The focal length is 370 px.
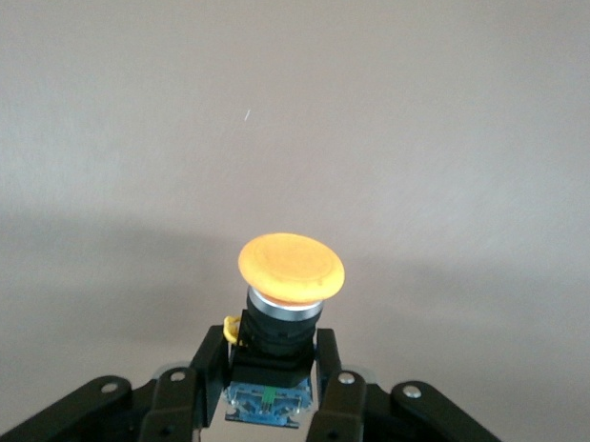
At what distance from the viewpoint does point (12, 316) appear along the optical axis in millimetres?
269

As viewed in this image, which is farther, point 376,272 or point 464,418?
point 376,272

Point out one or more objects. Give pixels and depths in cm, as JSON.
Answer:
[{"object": "round orange cap", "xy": [292, 267], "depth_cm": 13.4}]

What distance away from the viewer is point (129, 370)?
0.276 m

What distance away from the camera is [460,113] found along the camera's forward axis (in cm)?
28.9

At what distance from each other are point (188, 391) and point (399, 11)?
29.7 centimetres

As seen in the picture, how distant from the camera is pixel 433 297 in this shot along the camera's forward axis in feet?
0.954

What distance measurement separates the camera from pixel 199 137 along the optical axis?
276mm

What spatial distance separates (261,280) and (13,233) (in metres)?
0.240

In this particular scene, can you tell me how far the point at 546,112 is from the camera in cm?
29.3

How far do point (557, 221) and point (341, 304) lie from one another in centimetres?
18.7

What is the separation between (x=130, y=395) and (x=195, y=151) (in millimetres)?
198

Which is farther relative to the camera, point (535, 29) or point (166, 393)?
point (535, 29)

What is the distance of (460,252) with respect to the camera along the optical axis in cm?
29.1

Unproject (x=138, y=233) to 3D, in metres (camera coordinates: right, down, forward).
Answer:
(-0.117, 0.010, 0.275)

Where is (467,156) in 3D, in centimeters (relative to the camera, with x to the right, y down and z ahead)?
(13.6, -5.1, 29.0)

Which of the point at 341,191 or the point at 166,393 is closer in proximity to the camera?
the point at 166,393

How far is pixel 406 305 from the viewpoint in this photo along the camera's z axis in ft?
0.949
